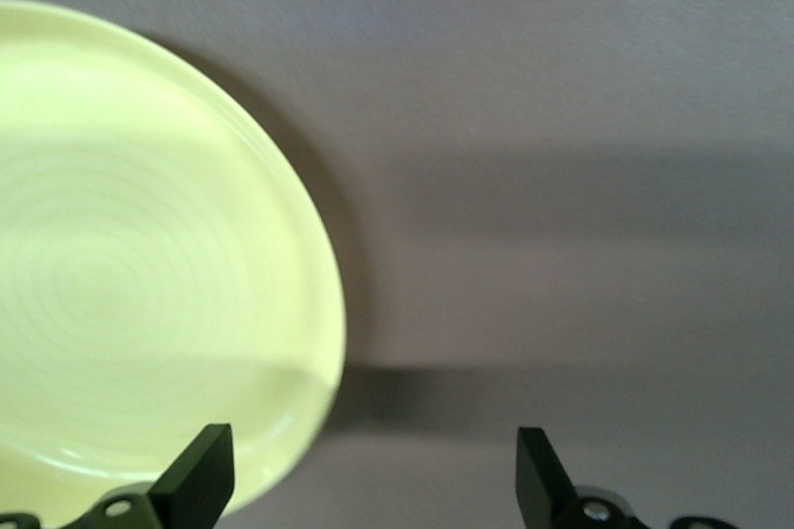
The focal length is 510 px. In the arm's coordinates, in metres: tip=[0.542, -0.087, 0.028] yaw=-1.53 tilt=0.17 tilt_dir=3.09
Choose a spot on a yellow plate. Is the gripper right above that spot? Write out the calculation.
Yellow plate: pixel (165, 300)
Going straight down, the gripper lands at: (385, 391)
Gap right in the picture ≈ -0.075 m
Gap up in the picture ≈ 0.039 m
Picture right, in the arm's axes = (cos(yaw), sin(yaw)) = (cos(-1.53), sin(-1.53)) = (0.041, -0.999)
Picture up, in the arm's axes = (-sin(yaw), cos(yaw)) = (0.999, 0.041)
Move = gap right * picture right + gap up * picture up = -0.075 * (0.041, -0.999) + 0.039 * (0.999, 0.041) = (0.036, 0.077) m
Target = tip + move = (0.542, -0.087) + (0.036, 0.077) = (0.578, -0.010) m
Distance to move = sqrt(0.036^2 + 0.077^2) = 0.085 m
Lined up (within 0.02 m)? 0.085 >= 0.02, so no
